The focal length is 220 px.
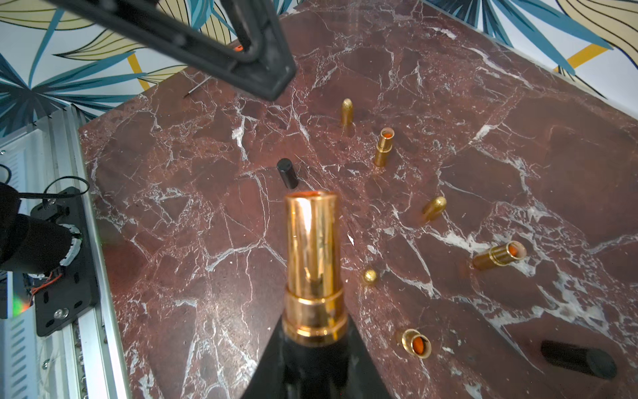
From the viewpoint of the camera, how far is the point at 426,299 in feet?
0.827

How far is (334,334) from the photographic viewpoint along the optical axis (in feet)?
0.221

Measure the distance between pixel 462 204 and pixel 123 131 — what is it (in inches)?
22.58

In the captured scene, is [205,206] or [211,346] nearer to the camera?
[211,346]

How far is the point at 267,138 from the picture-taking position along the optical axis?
37.0cm

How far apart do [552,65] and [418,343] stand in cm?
48.5

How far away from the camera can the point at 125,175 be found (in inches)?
14.72

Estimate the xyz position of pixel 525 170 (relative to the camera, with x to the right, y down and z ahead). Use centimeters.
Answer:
(28.2, -3.3, 29.7)

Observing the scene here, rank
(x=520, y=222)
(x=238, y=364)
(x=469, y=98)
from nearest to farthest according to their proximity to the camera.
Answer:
(x=238, y=364), (x=520, y=222), (x=469, y=98)

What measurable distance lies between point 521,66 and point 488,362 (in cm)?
41.5

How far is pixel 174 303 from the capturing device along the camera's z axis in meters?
0.283

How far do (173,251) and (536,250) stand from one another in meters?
0.454

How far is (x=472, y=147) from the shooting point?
319mm

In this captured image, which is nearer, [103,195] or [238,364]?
[238,364]

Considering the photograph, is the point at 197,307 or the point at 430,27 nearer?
the point at 197,307

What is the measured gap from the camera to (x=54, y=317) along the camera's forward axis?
0.282 metres

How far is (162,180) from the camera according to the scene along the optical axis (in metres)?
0.360

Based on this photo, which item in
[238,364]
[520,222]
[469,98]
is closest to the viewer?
[238,364]

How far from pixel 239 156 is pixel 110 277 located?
234 millimetres

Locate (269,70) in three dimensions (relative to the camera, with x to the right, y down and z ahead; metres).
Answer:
(-0.015, -0.042, 0.079)

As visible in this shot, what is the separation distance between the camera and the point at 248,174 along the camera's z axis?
0.346 m

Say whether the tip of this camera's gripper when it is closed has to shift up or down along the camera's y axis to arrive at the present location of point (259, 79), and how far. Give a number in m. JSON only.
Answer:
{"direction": "up", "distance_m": 0.089}

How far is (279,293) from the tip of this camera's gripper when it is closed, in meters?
0.191

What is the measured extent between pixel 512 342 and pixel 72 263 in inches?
21.43

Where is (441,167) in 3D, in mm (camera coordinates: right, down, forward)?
(179, -38, 313)

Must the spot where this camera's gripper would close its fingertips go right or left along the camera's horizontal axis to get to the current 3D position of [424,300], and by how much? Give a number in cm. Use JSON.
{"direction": "right", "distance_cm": 12.5}

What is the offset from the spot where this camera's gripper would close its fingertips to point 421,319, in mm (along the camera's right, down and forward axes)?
(118, 75, 150)
